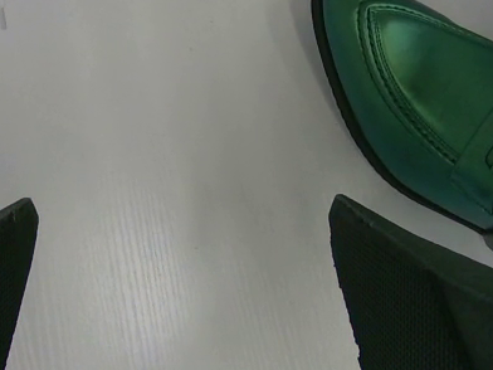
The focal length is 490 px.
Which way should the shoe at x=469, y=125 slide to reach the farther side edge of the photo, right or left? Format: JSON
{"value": "left"}
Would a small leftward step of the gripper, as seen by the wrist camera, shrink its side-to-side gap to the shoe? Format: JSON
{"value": "no"}
